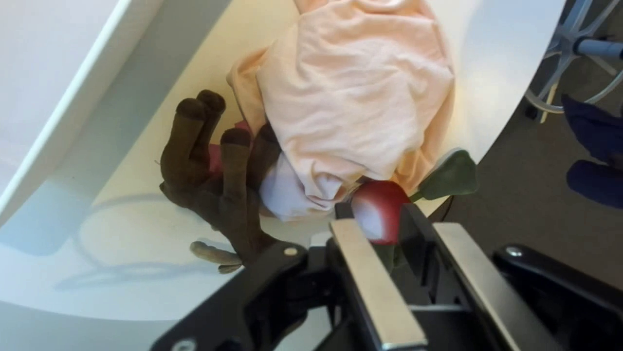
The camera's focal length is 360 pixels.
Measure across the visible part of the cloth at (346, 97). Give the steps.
Physical size ≈ 21.5 cm
Edges: (247, 121), (454, 73)
Apparent size = sqrt((454 - 247)^2 + (121 - 73)^2) = 212 px
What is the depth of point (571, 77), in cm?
148.6
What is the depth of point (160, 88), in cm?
37.9
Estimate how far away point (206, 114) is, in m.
0.33
